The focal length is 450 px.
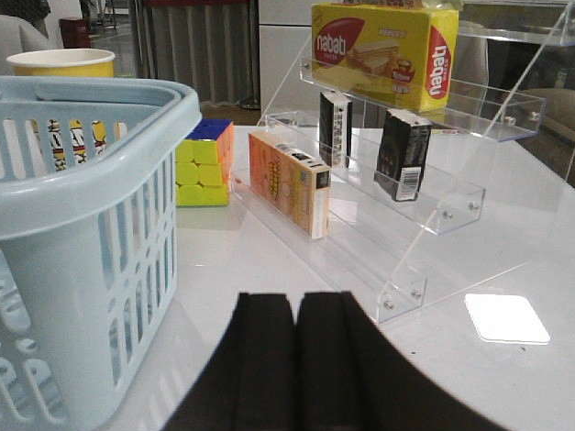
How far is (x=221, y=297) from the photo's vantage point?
419 mm

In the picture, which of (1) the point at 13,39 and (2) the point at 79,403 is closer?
(2) the point at 79,403

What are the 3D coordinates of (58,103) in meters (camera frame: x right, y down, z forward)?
(-0.188, -0.092, 0.372)

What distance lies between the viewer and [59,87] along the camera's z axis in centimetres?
36.9

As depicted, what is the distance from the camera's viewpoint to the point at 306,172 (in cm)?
47.3

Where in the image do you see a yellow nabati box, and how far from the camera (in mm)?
(381,49), 459 mm

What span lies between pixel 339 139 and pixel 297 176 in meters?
0.060

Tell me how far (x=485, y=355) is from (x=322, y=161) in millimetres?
259

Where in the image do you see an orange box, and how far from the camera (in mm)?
(290, 183), 510 mm

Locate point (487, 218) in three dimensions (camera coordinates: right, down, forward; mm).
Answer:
(248, 4, 565)

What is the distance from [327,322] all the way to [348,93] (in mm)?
463

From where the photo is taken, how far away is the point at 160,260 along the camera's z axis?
1.127 ft

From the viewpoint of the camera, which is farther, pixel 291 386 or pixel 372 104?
pixel 372 104

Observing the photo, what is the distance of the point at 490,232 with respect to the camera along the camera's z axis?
1.745 feet

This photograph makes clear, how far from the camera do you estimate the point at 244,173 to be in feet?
2.180

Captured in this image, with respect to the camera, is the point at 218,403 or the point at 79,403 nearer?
the point at 218,403

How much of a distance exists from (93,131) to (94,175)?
0.676 ft

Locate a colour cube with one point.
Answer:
(204, 164)

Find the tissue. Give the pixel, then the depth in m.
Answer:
(403, 155), 0.404 m

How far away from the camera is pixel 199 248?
0.494m

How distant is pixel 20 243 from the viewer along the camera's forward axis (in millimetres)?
196
